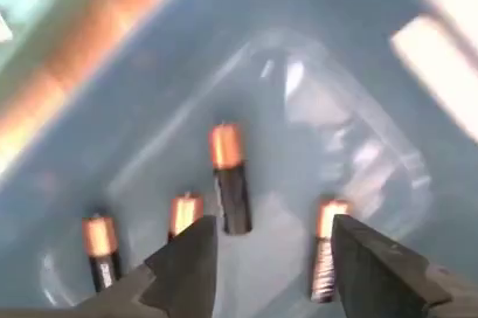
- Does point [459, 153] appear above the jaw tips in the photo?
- yes
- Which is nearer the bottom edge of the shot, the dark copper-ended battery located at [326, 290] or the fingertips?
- the dark copper-ended battery located at [326, 290]
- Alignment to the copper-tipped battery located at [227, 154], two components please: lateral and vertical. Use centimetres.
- 1.4 cm left, then 0.4 cm up
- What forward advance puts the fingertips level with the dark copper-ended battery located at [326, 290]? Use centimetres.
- 5.3 cm
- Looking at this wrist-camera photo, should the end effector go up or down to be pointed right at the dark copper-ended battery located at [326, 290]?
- down
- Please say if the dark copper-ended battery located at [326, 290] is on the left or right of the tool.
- right
